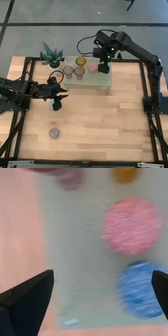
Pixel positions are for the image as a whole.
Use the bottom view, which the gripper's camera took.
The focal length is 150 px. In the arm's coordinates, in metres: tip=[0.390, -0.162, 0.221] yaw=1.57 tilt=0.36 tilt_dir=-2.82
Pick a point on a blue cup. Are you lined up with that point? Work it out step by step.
Blue cup: at (140, 290)
Spot straight below the gripper: (107, 257)
Error right in the picture: about 0.044 m
Error up in the picture: about -0.034 m
Picture right, in the arm's axes = (cos(yaw), sin(yaw)) = (cos(1.57), sin(1.57)) = (0.001, 1.000)
Picture up, in the arm's axes = (-sin(yaw), cos(yaw)) = (-1.000, 0.001)
Move = error right * picture right + error up * picture up = 0.044 * (0.001, 1.000) + (-0.034) * (-1.000, 0.001) = (0.034, 0.044) m
New position = tip + move = (0.390, -0.162) + (0.034, 0.044) = (0.424, -0.118) m
Distance to move = sqrt(0.034^2 + 0.044^2) = 0.056 m
Lined up (within 0.02 m)? 0.056 >= 0.02, so no
